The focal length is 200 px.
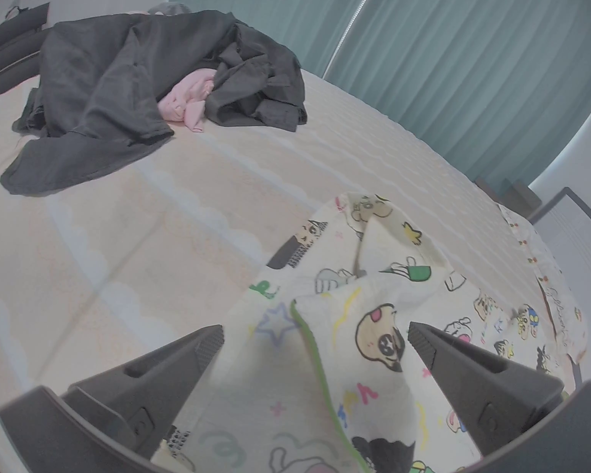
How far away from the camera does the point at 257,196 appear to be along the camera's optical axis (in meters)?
0.166

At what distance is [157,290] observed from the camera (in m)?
0.097

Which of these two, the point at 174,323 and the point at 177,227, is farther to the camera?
the point at 177,227

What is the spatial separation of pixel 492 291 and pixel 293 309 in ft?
1.075

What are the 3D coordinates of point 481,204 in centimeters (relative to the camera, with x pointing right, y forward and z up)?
(73.4, 57.7, 12.5)

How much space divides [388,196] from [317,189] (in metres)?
0.119

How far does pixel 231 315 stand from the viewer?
10.4 cm

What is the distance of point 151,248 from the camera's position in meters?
0.109

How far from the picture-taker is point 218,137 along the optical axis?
7.98 inches

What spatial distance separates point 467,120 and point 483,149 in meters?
0.241

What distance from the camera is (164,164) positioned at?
0.151 metres

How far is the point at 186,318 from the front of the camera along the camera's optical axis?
94 mm

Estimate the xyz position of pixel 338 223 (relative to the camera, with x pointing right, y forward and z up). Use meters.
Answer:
(0.040, 0.180, 0.012)

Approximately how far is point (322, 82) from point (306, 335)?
1013 mm

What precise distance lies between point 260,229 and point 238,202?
0.099ft

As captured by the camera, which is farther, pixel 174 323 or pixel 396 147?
pixel 396 147

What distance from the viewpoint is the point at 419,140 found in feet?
2.546

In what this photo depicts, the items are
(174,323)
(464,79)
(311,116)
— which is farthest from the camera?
(464,79)

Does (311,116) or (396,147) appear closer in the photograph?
(311,116)

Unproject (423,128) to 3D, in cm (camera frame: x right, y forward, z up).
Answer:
(80.3, 100.0, 69.3)

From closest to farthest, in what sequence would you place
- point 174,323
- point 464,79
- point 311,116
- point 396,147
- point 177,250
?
point 174,323 < point 177,250 < point 311,116 < point 396,147 < point 464,79

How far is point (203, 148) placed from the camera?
0.182 metres

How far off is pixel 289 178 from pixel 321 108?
0.335 metres
